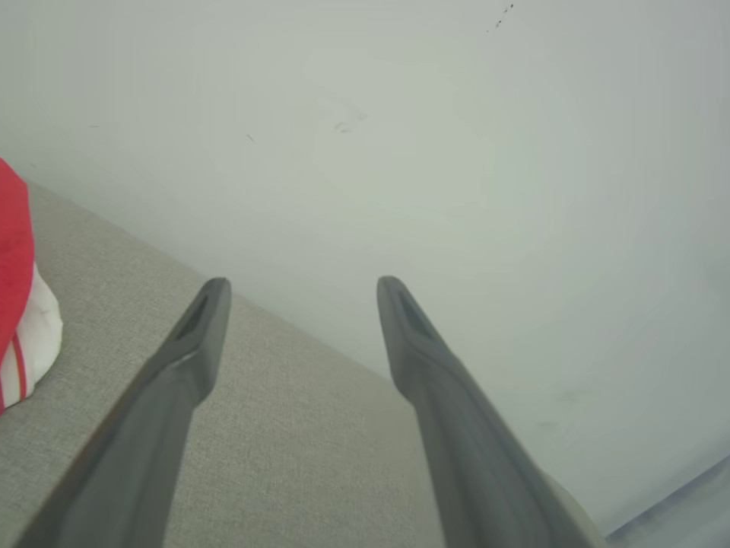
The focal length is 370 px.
Q: How much farther off is the point at (723, 418) than the point at (410, 444)?
A: 0.517 meters
